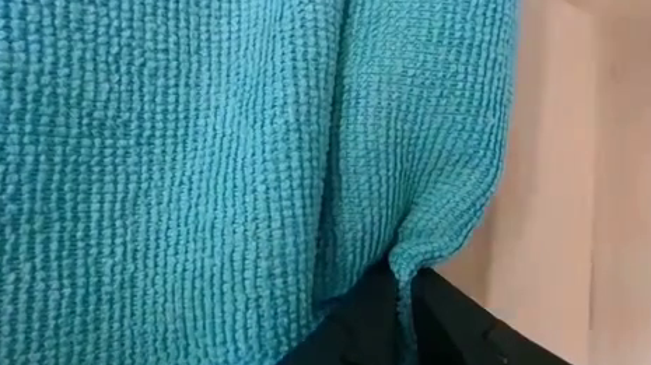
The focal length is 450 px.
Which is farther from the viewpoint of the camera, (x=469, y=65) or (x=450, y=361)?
(x=469, y=65)

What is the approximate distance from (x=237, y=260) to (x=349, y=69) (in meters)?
0.051

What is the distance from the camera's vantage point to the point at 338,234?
0.103 metres

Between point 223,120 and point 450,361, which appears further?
point 223,120

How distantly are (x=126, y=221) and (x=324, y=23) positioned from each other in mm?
61

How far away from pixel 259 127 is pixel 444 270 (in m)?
0.063

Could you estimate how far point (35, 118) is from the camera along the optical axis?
0.093 meters

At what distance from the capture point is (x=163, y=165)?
0.103m

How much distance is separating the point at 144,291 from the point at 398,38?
80 mm

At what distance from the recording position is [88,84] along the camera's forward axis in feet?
0.320

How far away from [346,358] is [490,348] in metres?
0.021

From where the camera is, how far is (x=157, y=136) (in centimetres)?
10.3

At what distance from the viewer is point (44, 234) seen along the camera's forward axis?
9.3 cm

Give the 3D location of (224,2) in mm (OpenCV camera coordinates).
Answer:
(-23, -41, 108)

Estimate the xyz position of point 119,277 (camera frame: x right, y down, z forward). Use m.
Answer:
(-0.043, 0.020, 0.097)

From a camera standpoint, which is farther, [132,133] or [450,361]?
[132,133]

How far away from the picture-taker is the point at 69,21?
9.6 cm

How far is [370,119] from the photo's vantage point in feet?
0.346

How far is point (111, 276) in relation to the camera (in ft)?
0.318

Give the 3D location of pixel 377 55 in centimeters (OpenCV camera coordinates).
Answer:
(1.2, -3.0, 10.8)
